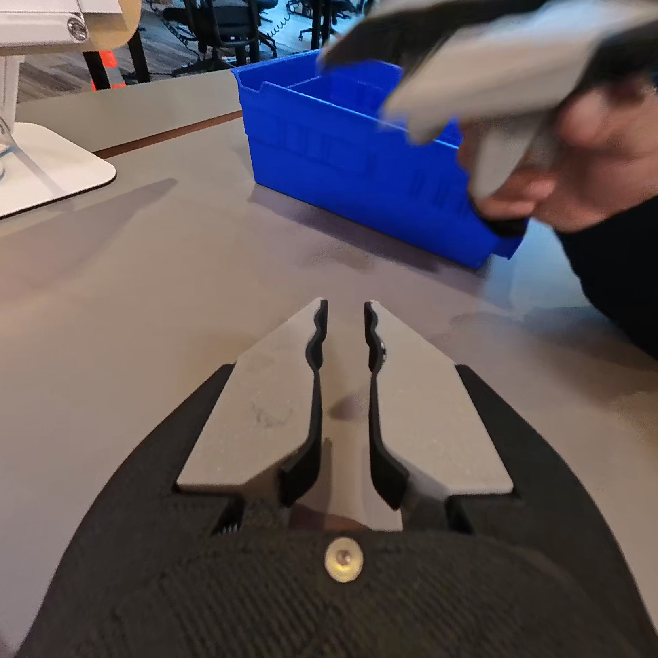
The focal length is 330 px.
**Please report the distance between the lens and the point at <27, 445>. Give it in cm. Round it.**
18 cm

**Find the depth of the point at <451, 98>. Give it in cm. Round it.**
10 cm

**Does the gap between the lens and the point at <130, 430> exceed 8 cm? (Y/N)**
Y

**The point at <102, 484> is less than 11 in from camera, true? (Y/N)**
Y

